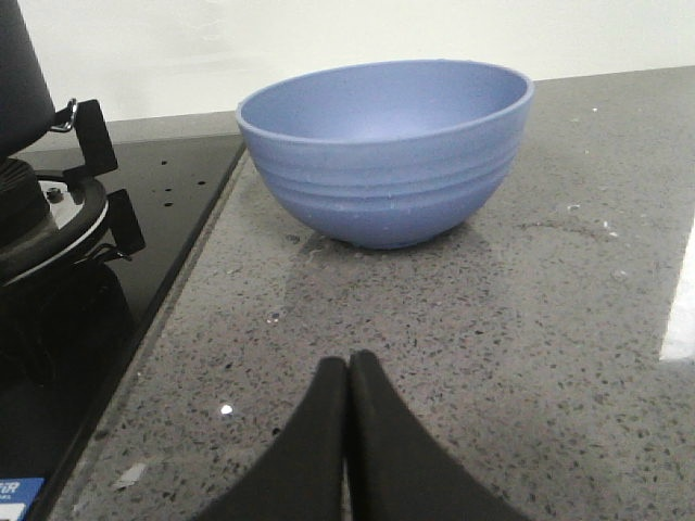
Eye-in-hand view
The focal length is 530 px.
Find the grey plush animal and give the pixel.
not visible
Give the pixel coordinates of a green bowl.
no green bowl visible
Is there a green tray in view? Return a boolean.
false
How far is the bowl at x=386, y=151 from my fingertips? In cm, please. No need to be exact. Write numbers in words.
twelve centimetres
